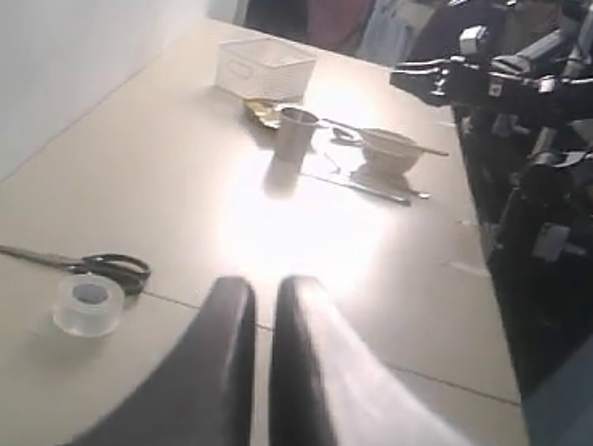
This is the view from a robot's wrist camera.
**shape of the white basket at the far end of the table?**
Rectangular, open-topped

**In terms of distance from the camera, does the beige table at (167, 206) exceed the surface at (571, 339)?**
no

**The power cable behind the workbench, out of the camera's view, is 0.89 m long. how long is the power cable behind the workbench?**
The power cable is 0.89 m long.

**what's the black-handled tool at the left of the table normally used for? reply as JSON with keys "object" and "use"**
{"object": "scissors", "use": "cutting paper, tape and similar thin materials"}

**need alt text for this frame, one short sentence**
A gripper's view over a pale table with household items, with robot arm hardware on the right.

